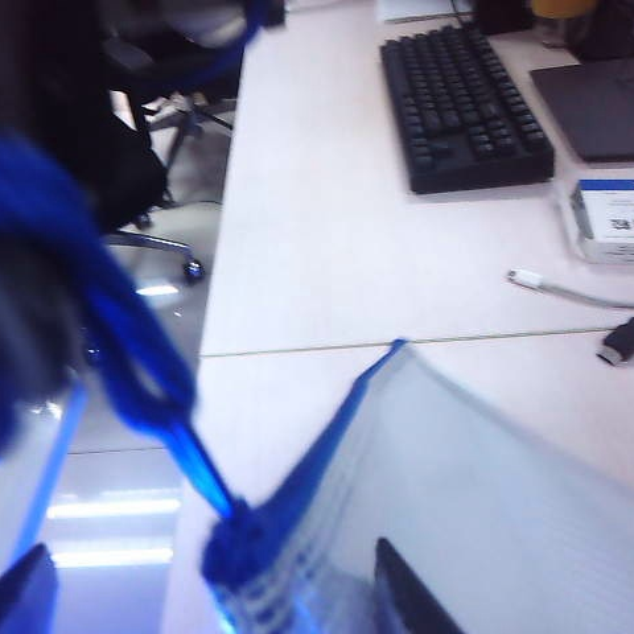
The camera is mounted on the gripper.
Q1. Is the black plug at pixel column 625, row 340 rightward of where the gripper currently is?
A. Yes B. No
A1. A

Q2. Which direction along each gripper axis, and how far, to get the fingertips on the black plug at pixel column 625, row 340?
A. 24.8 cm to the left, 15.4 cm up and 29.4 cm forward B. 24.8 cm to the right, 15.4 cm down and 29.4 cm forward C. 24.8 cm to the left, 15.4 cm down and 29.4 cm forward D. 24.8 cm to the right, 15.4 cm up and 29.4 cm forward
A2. B

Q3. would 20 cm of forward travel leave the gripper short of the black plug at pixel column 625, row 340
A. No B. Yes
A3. B

